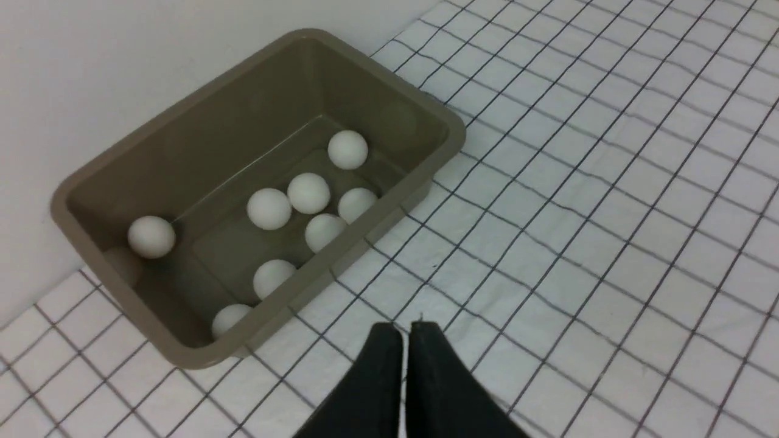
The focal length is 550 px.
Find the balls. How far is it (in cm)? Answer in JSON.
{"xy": [268, 207], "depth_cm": 50.5}
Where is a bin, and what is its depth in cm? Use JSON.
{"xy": [201, 122], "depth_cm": 50.2}
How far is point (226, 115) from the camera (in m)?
0.52
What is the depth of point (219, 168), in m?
0.54
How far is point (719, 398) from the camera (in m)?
0.40
